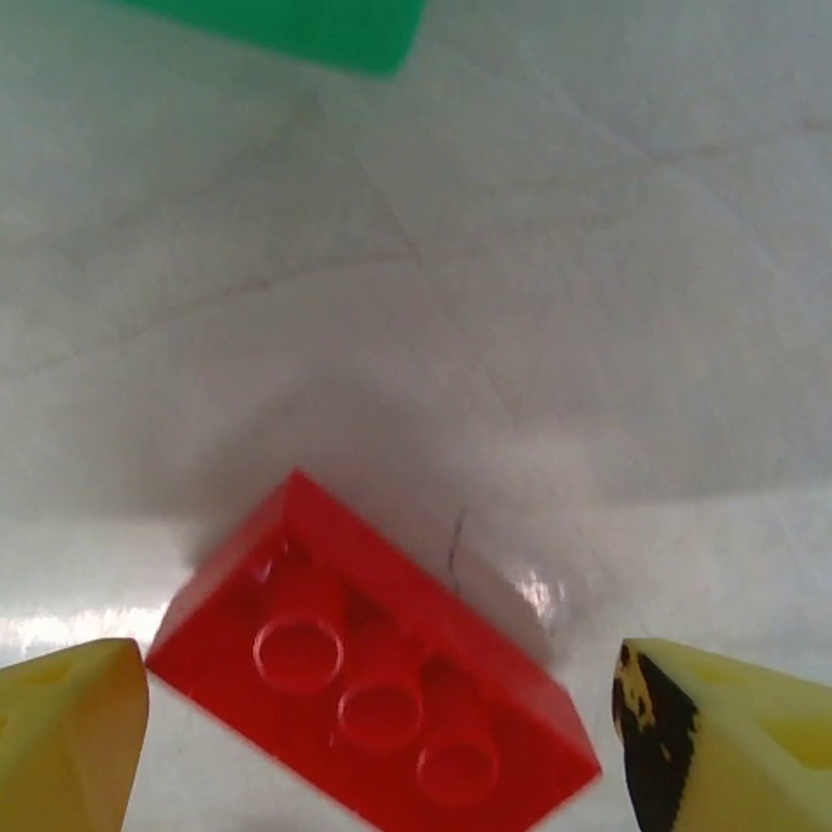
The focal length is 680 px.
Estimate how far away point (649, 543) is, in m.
0.117
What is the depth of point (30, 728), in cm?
6.7
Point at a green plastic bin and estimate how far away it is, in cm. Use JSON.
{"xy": [364, 35], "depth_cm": 6.7}
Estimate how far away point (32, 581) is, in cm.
11.7
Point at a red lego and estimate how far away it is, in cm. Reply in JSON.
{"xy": [311, 633], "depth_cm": 9.7}
